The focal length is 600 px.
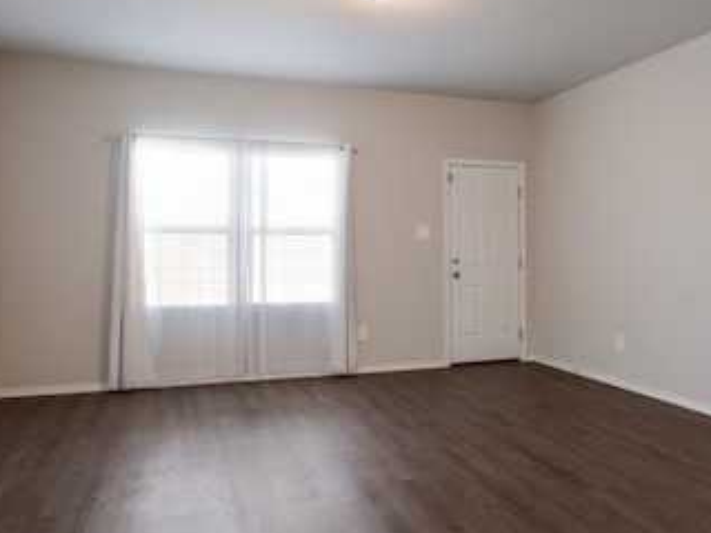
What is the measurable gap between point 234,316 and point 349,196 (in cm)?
149

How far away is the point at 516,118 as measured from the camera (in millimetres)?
6117

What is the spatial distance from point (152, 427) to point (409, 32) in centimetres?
319

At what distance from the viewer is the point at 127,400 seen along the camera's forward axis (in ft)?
15.6

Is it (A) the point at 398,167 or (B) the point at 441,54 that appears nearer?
(B) the point at 441,54

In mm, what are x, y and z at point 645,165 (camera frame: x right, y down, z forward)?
(2341, -812, 4575)

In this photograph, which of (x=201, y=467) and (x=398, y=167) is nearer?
(x=201, y=467)

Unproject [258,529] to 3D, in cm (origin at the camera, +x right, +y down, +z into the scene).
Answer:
(-39, 109, 252)

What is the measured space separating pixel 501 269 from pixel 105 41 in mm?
4023

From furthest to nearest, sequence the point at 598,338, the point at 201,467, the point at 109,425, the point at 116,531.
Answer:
1. the point at 598,338
2. the point at 109,425
3. the point at 201,467
4. the point at 116,531

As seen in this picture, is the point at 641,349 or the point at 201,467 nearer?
the point at 201,467

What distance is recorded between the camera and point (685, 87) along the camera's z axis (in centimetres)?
417

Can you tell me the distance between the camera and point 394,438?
3649mm

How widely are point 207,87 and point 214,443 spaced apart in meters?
3.08

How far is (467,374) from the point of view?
217 inches

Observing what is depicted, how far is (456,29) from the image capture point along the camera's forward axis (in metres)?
4.09

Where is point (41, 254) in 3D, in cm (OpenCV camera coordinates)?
(-246, -10, 499)

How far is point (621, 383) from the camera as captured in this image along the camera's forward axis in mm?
4855

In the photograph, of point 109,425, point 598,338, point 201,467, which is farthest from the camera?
point 598,338

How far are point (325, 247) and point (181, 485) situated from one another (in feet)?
9.39

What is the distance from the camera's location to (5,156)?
4918 mm

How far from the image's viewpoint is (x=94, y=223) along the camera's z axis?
5.08 m

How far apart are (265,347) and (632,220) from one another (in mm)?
3335
